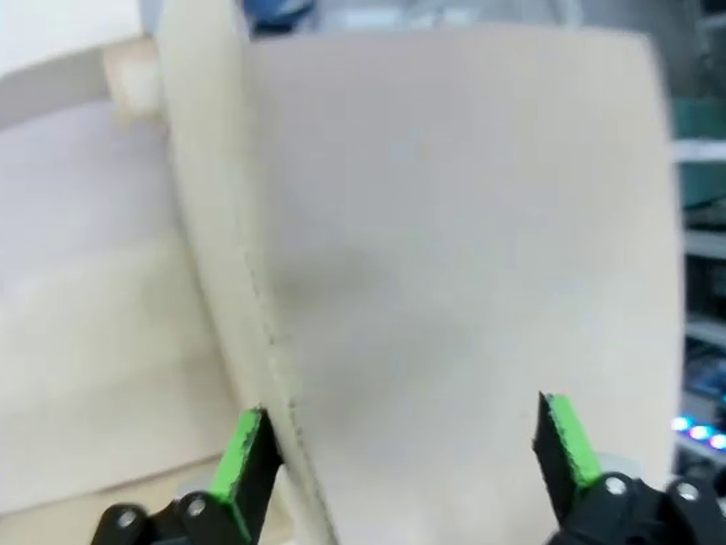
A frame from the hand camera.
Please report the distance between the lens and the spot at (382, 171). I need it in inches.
The camera is 13.1 inches from the spot at (382, 171).
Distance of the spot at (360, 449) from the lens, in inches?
Maybe 14.0 inches.
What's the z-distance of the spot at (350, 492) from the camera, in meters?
0.357 meters or so.
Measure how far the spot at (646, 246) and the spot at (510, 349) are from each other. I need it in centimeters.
I get 19.6 centimeters.
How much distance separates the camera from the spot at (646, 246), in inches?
17.3 inches or so.
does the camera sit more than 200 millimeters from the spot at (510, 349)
yes
